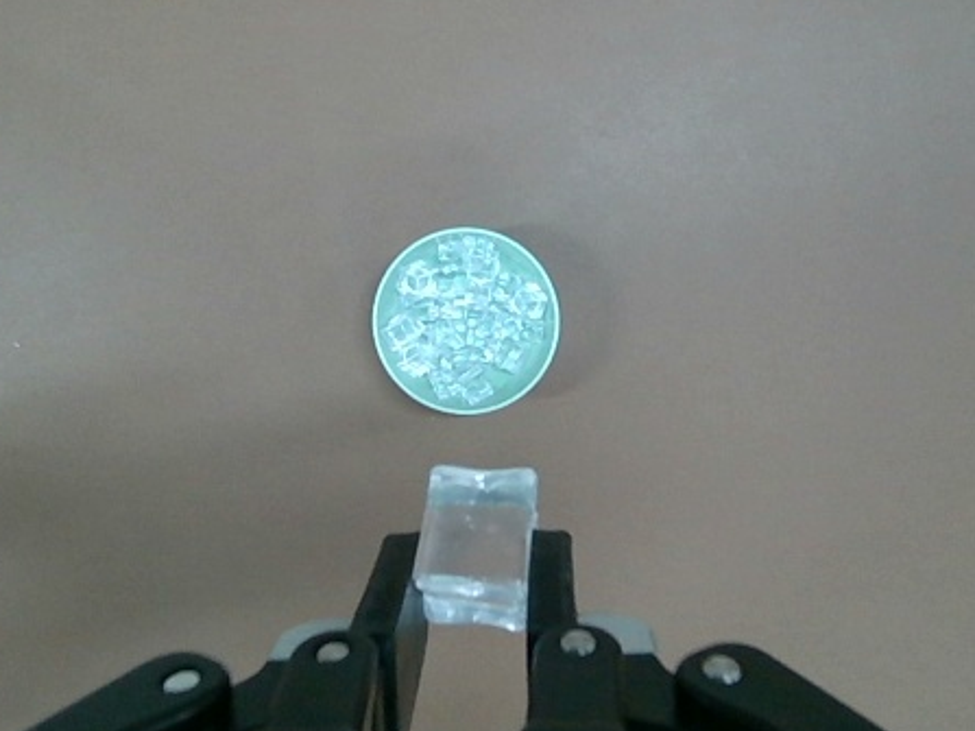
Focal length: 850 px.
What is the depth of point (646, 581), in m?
0.662
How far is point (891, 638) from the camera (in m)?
0.660
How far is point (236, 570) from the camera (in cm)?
66.9
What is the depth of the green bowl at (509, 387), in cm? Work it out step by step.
True size: about 13.5 cm
Edge pixels: (374, 320), (559, 320)
Size in pixels = 559 - 374 = 185 px
Distance = focal length * true size / size in pixels = 850 * 13.5 / 185 = 62.0 cm
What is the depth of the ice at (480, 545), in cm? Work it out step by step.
True size: about 1.9 cm
Edge pixels: (421, 540), (528, 550)
Size in pixels = sqrt((528 - 421)^2 + (550 - 540)^2) = 107 px
Distance = focal length * true size / size in pixels = 850 * 1.9 / 107 = 15.1 cm
